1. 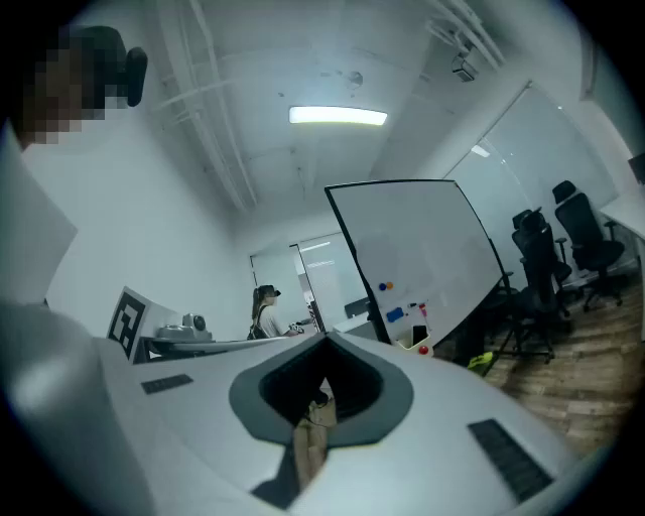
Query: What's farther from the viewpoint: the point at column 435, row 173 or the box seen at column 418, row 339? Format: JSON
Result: {"estimate": "point at column 435, row 173"}
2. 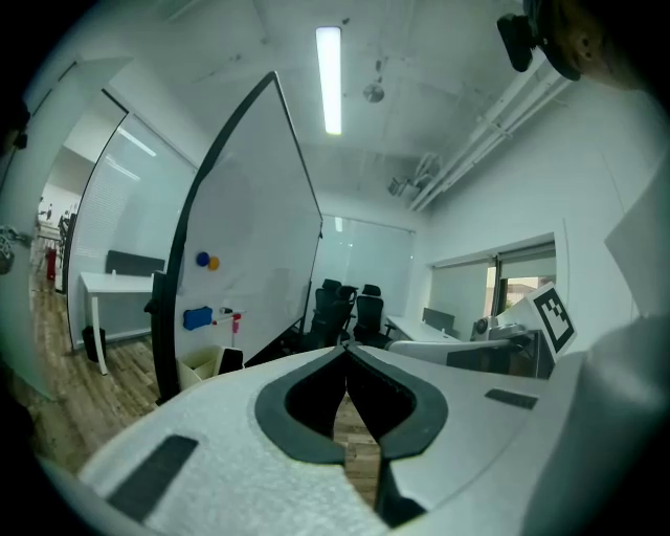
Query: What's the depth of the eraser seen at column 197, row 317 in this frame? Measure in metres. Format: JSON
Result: {"estimate_m": 0.26}
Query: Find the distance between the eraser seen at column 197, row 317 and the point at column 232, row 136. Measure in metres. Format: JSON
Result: {"estimate_m": 0.40}
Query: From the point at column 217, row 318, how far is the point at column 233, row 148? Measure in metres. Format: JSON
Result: {"estimate_m": 0.41}
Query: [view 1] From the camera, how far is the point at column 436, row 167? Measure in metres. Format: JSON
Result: {"estimate_m": 2.15}
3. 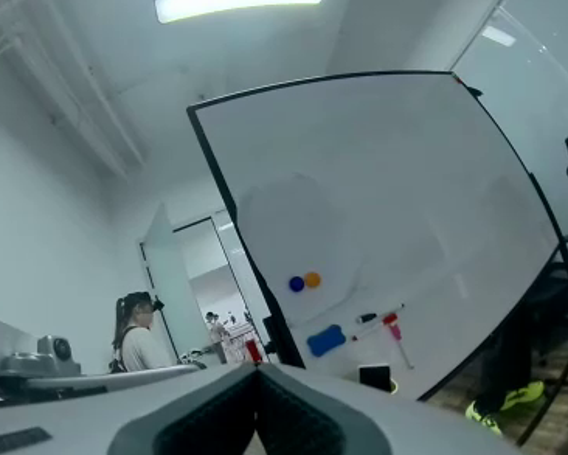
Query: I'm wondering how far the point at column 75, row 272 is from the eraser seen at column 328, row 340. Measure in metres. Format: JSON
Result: {"estimate_m": 2.13}
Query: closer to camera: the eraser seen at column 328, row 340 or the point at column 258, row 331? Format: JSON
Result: {"estimate": "eraser seen at column 328, row 340"}
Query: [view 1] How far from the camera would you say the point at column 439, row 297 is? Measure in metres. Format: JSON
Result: {"estimate_m": 0.63}
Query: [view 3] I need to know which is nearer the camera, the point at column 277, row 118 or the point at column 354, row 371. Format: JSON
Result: {"estimate": "point at column 354, row 371"}
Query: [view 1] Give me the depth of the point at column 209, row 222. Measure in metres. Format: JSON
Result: {"estimate_m": 1.91}
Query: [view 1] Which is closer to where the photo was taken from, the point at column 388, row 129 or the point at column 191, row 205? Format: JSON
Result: {"estimate": "point at column 191, row 205"}
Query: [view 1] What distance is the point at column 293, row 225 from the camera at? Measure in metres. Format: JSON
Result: {"estimate_m": 2.95}
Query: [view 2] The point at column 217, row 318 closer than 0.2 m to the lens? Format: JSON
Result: {"estimate": false}
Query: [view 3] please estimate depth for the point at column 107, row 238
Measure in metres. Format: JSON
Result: {"estimate_m": 2.27}
